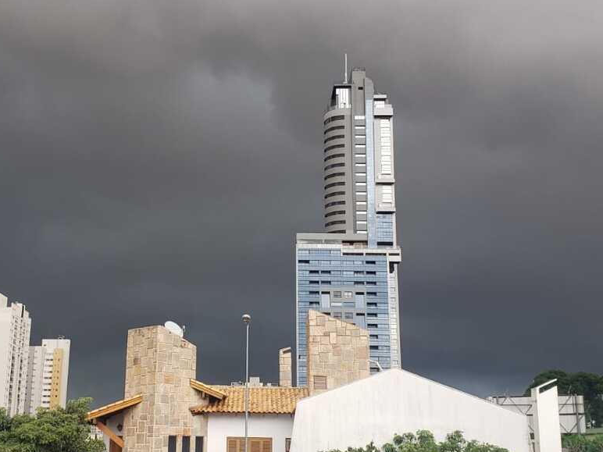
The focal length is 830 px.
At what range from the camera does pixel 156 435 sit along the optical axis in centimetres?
4094

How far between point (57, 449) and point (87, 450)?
3.91 ft

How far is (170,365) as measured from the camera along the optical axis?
42341mm

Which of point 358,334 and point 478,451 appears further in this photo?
point 358,334

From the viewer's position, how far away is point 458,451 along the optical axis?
125 feet

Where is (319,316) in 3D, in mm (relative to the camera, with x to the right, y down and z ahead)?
(1055, 5413, 49179)

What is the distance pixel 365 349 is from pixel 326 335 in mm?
2525

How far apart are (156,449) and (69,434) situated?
8700 mm

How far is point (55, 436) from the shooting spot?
3250 cm

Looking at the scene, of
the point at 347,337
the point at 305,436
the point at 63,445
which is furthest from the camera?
the point at 347,337

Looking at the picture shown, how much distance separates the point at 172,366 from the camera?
42.4 m

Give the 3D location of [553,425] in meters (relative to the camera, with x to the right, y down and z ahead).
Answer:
(12.56, 10.05, 42.50)

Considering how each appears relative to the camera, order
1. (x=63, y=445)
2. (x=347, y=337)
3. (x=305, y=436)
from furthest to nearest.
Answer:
1. (x=347, y=337)
2. (x=305, y=436)
3. (x=63, y=445)

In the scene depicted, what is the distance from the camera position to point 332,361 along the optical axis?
47958mm

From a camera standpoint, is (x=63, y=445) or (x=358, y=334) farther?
(x=358, y=334)

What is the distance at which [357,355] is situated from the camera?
159 feet

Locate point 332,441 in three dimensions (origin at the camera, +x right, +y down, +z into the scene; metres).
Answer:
(1.45, 10.36, 39.86)

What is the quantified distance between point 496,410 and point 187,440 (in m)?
15.4

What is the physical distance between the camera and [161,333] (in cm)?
4233

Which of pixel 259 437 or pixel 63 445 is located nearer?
pixel 63 445

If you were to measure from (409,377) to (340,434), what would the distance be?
4.47 m

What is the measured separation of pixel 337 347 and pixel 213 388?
8.15 meters

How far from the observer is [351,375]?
1881 inches
